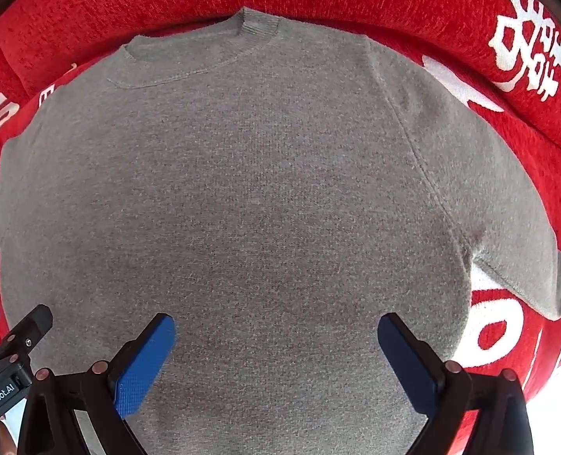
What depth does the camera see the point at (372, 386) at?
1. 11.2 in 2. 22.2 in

1. 11.2 in

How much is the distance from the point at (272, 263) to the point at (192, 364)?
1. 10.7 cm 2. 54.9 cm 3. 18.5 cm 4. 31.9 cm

3. 18.5 cm

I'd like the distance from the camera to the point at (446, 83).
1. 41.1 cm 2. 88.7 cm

1. 41.1 cm

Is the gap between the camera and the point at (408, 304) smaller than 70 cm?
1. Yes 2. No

1. Yes

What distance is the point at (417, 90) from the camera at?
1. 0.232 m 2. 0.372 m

2. 0.372 m

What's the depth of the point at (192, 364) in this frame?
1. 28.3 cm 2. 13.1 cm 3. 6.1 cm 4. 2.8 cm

1. 28.3 cm

